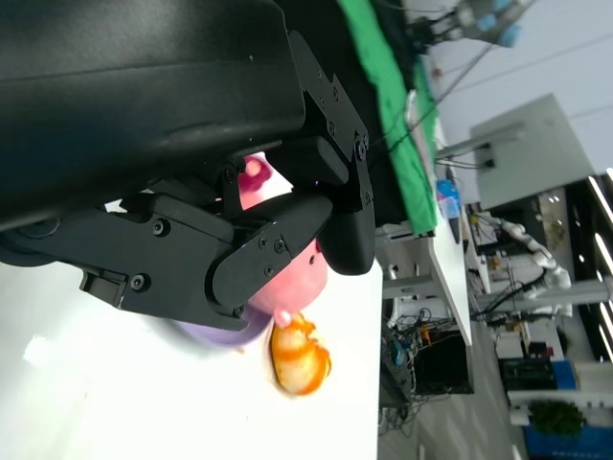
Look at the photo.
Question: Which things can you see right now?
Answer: I can see a black gripper, a pink object, something purple and round beneath it, an orange and white item, a white table, a strip of green material, and a room with equipment.

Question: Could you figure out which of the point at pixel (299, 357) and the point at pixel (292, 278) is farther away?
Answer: The point at pixel (299, 357)

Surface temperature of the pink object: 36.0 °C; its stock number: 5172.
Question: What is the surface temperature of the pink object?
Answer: The pink object's surface temperature is 36.0 °C.

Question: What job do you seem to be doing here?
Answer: I seem to be picking up or putting down a pink object at a purple item on the white table.

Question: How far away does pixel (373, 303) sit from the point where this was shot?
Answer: 80.7 centimeters

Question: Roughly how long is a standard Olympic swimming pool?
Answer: An Olympic swimming pool is 50 metres long.

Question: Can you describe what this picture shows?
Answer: My black gripper is close to a pink object above a white tabletop, with an orange and white item beside it and a cluttered, lab-like room in the background.

